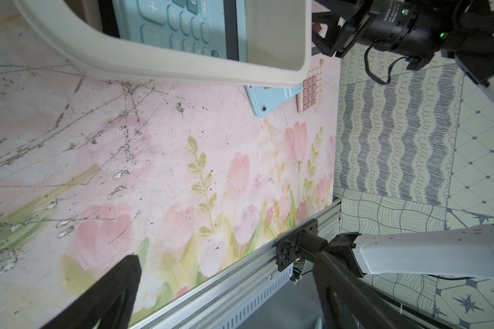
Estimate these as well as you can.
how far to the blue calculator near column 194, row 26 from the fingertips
196 millimetres
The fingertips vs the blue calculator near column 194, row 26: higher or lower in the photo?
lower
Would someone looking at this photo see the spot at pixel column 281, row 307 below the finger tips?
yes
